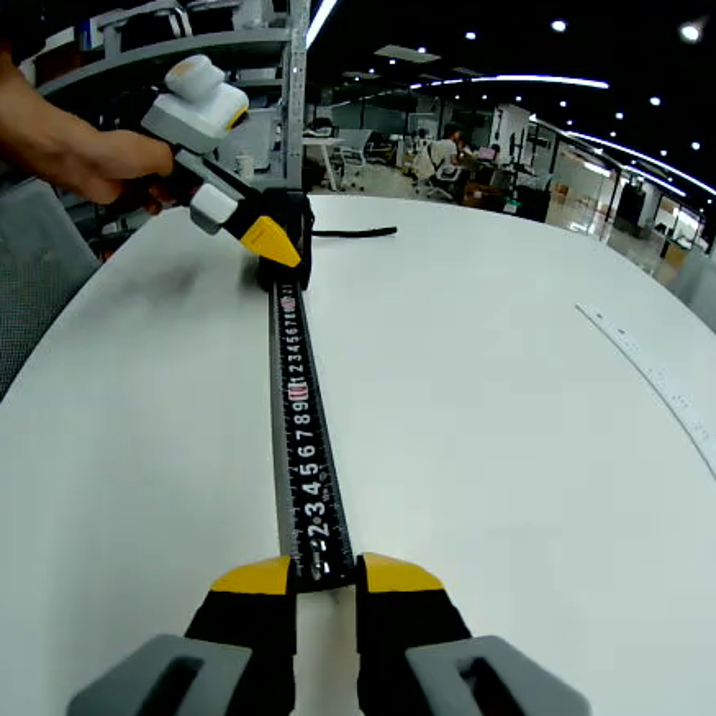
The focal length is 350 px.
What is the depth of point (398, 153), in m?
4.84
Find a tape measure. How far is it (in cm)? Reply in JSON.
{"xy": [320, 549], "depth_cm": 12.1}
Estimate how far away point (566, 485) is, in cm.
16.0
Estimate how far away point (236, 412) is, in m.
0.19
